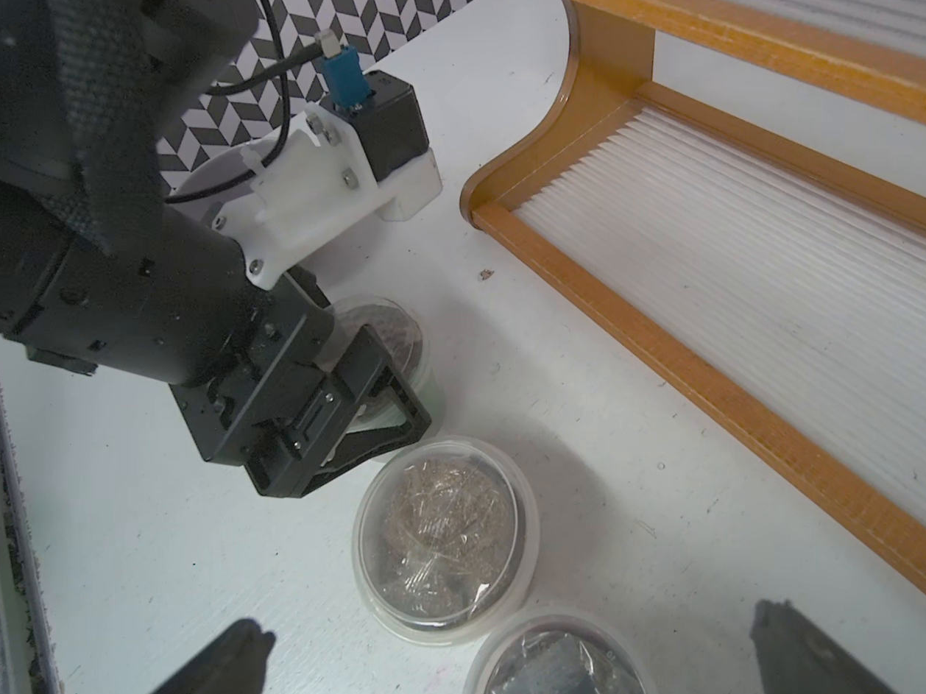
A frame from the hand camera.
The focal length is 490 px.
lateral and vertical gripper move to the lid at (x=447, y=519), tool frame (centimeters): 1.5 to the left, 6.3 down
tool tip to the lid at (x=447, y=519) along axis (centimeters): 9.1
